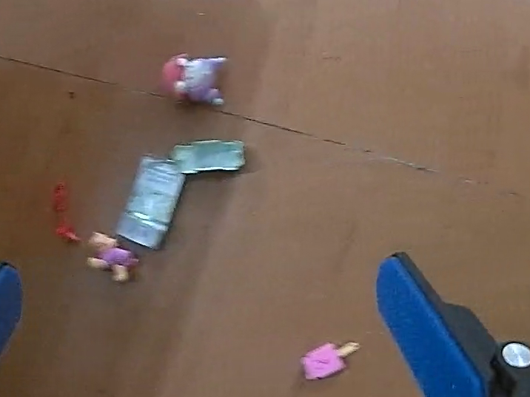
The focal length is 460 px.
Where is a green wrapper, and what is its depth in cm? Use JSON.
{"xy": [209, 156], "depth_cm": 53.8}
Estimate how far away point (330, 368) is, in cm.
44.2
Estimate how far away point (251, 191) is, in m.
0.530
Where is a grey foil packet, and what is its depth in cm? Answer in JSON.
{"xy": [153, 200], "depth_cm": 54.1}
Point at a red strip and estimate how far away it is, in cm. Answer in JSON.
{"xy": [61, 211], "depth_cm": 57.2}
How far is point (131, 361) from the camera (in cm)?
49.6
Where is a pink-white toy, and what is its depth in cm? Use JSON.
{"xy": [194, 80], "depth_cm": 55.1}
